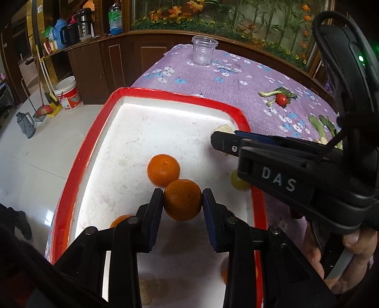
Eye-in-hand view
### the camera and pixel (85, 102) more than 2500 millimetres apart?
nope

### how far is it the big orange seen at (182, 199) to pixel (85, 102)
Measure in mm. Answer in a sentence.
Pixel (85, 102) lies at a distance from the big orange seen at (182, 199) of about 1793 millimetres.

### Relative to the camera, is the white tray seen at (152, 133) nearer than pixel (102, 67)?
yep

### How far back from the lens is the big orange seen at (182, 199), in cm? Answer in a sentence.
From where the picture was taken, the big orange seen at (182, 199) is about 10.9 centimetres away.

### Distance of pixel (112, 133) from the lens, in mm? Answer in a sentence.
The range from the camera to pixel (112, 133) is 186 millimetres.

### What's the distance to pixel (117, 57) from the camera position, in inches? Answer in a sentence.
Along the camera's viewing axis, pixel (117, 57) is 39.6 inches out.

